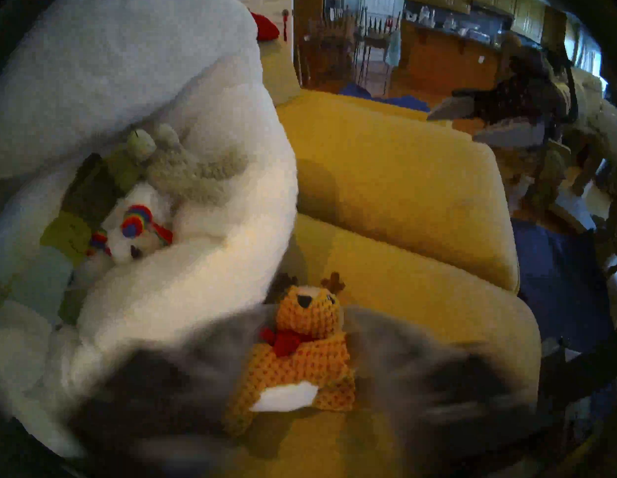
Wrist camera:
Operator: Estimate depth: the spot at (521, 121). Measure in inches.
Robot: 8.0 in.
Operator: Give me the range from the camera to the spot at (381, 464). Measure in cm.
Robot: 17.2 cm.
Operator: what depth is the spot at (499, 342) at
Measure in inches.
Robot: 9.9 in.
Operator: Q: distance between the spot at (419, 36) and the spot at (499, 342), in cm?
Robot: 439.5 cm.
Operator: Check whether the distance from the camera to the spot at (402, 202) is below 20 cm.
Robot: No.
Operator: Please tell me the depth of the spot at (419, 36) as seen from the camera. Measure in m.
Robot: 3.010 m.
